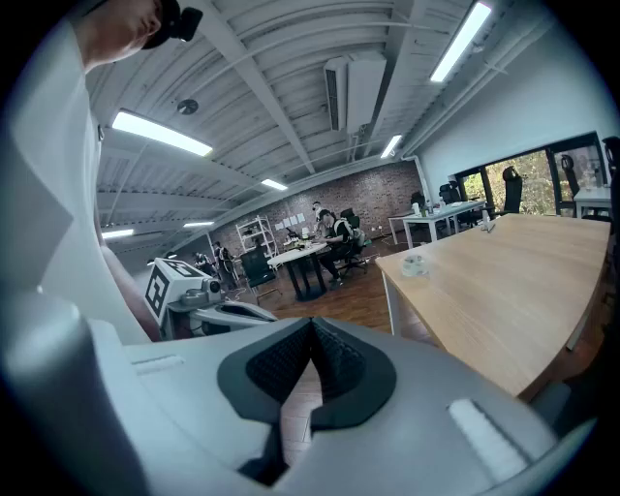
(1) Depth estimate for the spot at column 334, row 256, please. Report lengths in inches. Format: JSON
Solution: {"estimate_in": 91.1}
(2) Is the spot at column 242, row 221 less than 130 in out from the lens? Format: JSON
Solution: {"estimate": false}
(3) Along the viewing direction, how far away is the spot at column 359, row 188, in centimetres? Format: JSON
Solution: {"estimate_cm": 431.6}
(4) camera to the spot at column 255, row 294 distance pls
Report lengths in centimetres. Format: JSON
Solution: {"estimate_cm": 297.0}
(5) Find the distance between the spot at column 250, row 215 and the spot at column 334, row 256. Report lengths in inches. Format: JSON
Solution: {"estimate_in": 145.5}
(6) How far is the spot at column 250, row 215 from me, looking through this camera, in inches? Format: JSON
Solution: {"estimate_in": 187.6}
